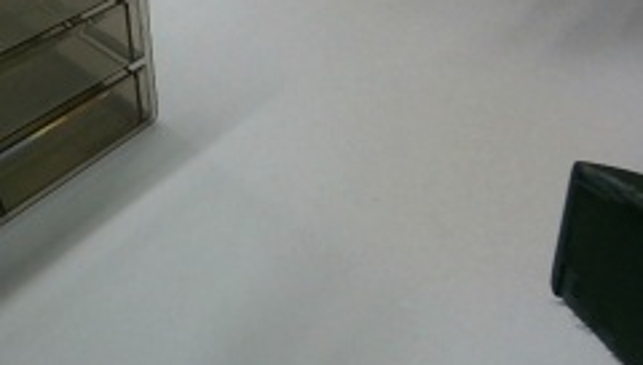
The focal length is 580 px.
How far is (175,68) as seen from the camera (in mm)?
295

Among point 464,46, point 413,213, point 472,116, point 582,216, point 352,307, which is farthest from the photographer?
point 464,46

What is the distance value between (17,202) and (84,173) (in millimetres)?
32

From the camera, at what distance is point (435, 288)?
232 mm

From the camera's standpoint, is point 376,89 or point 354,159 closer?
point 354,159

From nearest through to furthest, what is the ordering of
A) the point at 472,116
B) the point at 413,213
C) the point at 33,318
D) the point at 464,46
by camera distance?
1. the point at 33,318
2. the point at 413,213
3. the point at 472,116
4. the point at 464,46

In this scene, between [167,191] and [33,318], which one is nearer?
[33,318]

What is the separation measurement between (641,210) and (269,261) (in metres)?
0.161

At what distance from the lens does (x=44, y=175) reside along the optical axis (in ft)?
0.717

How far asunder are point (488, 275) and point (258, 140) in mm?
111

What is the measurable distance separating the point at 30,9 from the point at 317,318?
146mm

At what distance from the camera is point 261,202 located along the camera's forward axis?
0.805 ft

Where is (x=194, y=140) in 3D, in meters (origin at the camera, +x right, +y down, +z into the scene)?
(-0.059, -0.019, 0.262)

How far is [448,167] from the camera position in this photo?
0.275 m

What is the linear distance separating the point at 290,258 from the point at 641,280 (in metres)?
0.157

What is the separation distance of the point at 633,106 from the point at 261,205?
203 mm

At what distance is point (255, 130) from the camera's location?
272mm

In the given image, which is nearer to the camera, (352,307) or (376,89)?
(352,307)

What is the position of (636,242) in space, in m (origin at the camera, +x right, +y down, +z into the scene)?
(0.039, 0.007, 0.082)

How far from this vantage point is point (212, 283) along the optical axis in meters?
0.217

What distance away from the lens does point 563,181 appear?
0.914 feet

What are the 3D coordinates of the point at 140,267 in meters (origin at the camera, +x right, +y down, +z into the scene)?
(-0.069, 0.032, 0.216)

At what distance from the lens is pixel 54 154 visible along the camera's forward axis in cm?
21.7
